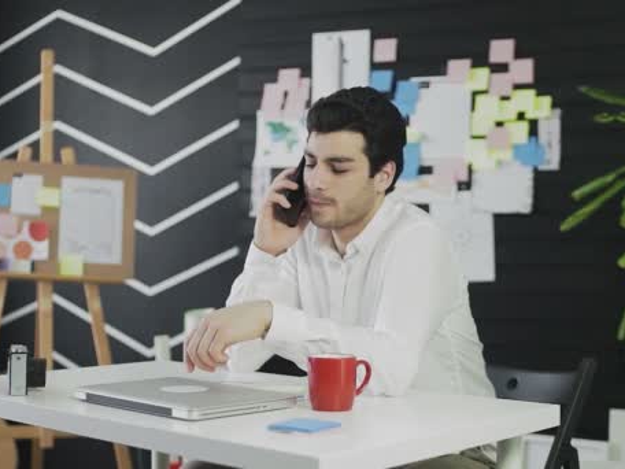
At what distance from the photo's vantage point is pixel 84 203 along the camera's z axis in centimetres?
369

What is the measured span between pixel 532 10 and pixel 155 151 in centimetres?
161

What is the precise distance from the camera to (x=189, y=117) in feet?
13.1

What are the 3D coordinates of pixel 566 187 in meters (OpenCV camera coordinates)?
(0.84, -0.16, 3.29)

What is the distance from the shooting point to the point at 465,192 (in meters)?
3.42

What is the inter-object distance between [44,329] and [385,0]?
1.76m

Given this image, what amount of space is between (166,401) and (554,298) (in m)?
2.13

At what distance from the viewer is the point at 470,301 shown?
3417 millimetres

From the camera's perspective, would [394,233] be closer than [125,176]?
Yes

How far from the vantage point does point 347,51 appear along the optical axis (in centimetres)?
366

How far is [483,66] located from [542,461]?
4.41ft

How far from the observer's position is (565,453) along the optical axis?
1.77m

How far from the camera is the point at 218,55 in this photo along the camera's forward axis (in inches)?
155

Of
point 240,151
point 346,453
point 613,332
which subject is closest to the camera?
point 346,453

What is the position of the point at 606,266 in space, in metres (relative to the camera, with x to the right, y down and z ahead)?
(0.95, 0.10, 3.24)

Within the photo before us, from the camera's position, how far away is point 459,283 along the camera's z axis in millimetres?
2066

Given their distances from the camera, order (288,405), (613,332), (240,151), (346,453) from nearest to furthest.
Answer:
(346,453) < (288,405) < (613,332) < (240,151)

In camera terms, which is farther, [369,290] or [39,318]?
[39,318]

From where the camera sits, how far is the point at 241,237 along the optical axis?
3.83m

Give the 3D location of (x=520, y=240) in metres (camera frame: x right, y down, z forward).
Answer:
(0.70, 0.02, 3.36)

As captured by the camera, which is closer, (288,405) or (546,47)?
(288,405)

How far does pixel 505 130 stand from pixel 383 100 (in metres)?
1.31

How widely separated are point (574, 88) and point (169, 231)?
1.70m
